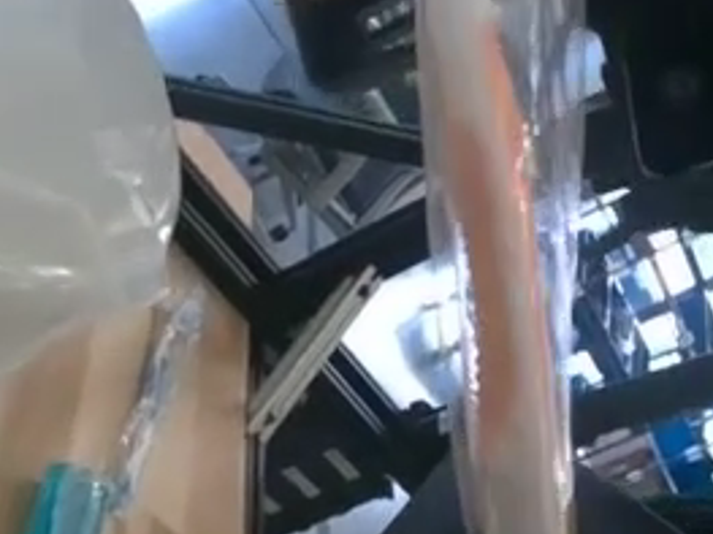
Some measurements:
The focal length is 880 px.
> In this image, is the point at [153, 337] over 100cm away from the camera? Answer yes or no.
no
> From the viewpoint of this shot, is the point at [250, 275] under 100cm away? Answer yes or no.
yes
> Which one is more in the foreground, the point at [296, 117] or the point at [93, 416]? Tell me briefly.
the point at [93, 416]
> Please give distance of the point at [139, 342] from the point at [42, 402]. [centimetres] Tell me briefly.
Looks like 10.9cm.
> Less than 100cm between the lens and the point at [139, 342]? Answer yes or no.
yes
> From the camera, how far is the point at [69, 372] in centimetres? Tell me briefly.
Approximately 45.1cm.
